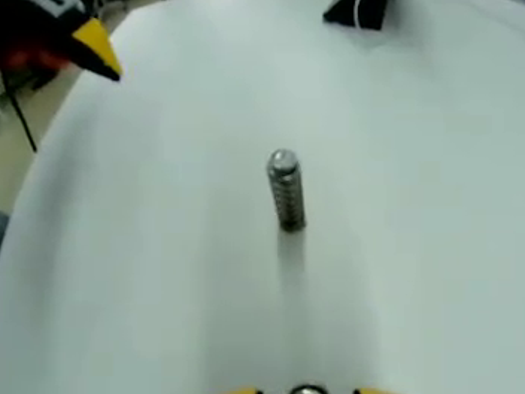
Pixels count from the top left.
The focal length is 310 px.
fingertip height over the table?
~2.2 cm.

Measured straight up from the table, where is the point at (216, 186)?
~0.0 cm.

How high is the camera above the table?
~16.2 cm.

